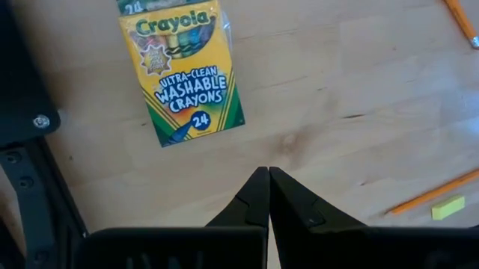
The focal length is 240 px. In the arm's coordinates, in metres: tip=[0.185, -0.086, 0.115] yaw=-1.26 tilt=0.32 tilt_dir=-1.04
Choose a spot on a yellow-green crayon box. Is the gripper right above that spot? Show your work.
Yellow-green crayon box: at (175, 36)
Going straight down, the gripper lands at: (218, 129)
Offset right in the image ≈ -0.028 m
Offset up in the image ≈ 0.070 m
Image right, in the arm's axes = (cos(yaw), sin(yaw)) = (cos(-1.26), sin(-1.26)) = (0.306, -0.952)
Image up, in the arm's axes = (-sin(yaw), cos(yaw)) = (0.952, 0.306)
Move = offset right × image right + offset up × image up = -0.028 × (0.306, -0.952) + 0.070 × (0.952, 0.306) = (0.058, 0.048) m
New position = tip + move = (0.185, -0.086) + (0.058, 0.048) = (0.243, -0.038) m
Distance to move = √(0.058² + 0.048²) = 0.075 m
Lined up (within 0.02 m)? 0.075 ≥ 0.02, so no
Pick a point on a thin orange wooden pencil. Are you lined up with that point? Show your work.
Thin orange wooden pencil: at (466, 178)
Going straight down, the gripper lands at: (218, 129)
Offset right in the image ≈ 0.353 m
Offset up in the image ≈ -0.102 m
Image right, in the arm's axes = (cos(yaw), sin(yaw)) = (cos(-1.26), sin(-1.26)) = (0.306, -0.952)
Image up, in the arm's axes = (-sin(yaw), cos(yaw)) = (0.952, 0.306)
Move = offset right × image right + offset up × image up = 0.353 × (0.306, -0.952) + (-0.102) × (0.952, 0.306) = (0.011, -0.367) m
New position = tip + move = (0.185, -0.086) + (0.011, -0.367) = (0.196, -0.453) m
Distance to move = √(0.011² + (-0.367)²) = 0.367 m
Lined up (within 0.02 m)? 0.367 ≥ 0.02, so no
